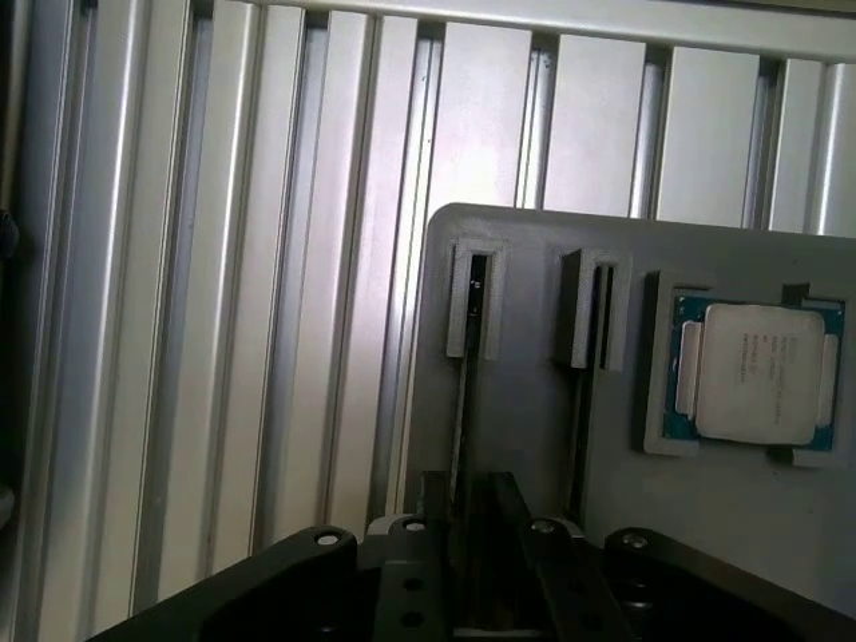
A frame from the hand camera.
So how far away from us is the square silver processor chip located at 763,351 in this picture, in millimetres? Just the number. 161
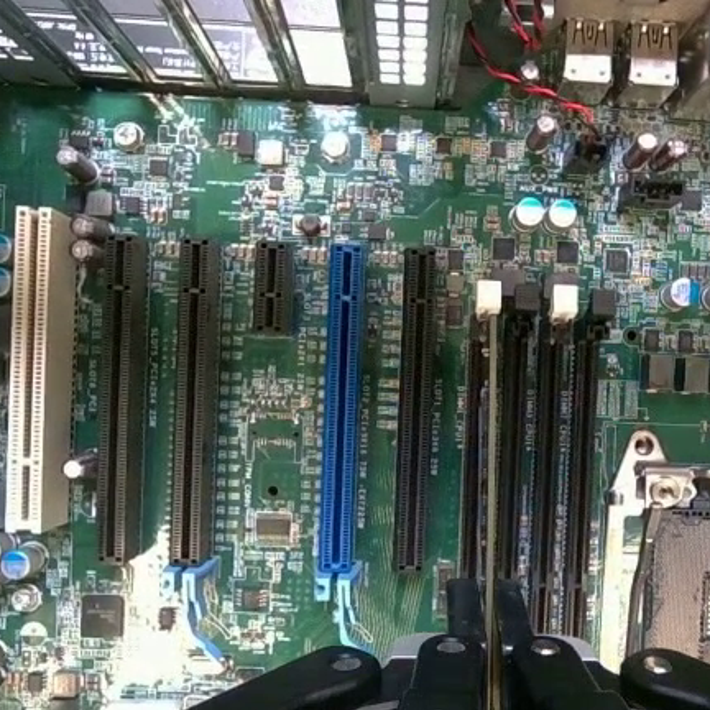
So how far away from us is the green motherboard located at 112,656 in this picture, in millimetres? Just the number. 185
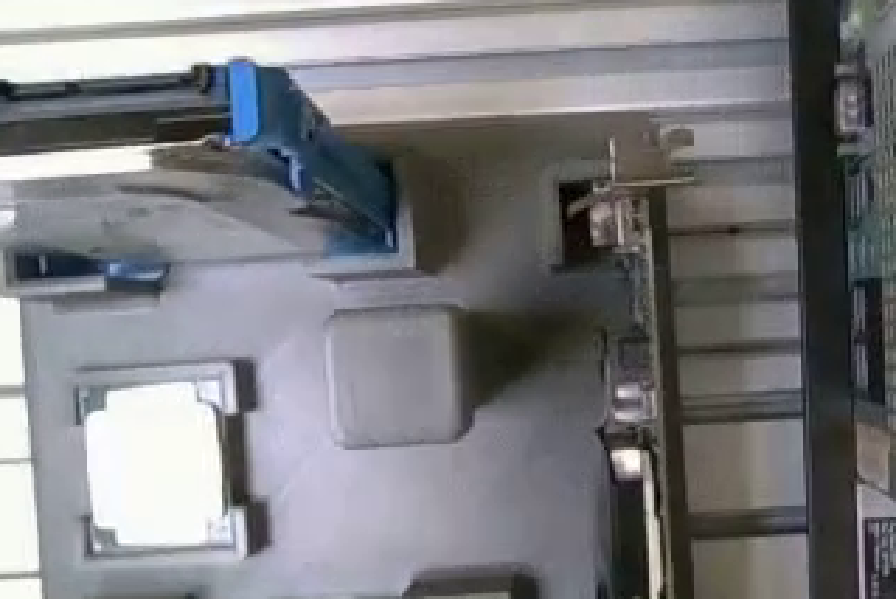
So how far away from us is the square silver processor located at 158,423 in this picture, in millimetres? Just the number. 353
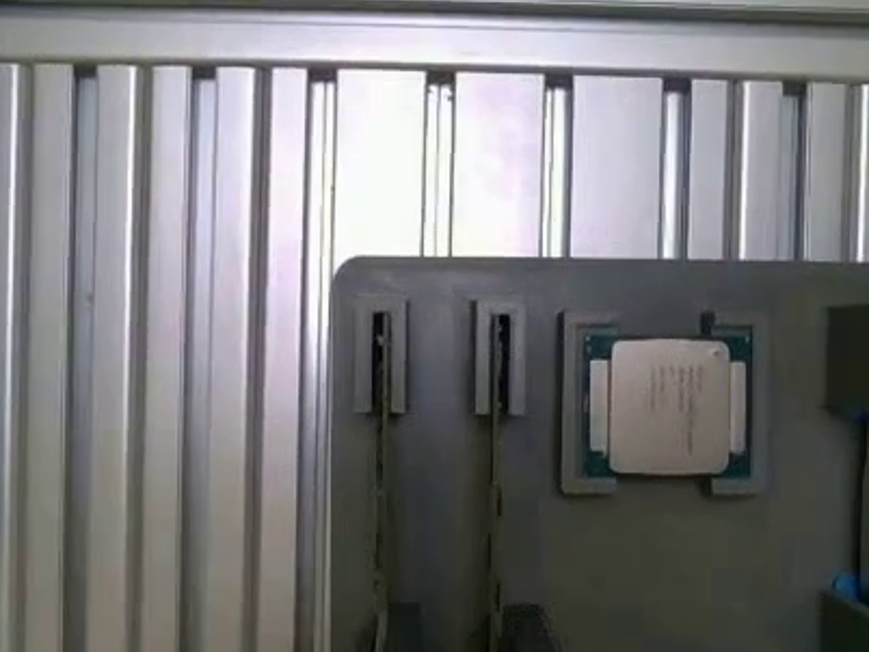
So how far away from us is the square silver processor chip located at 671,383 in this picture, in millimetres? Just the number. 264
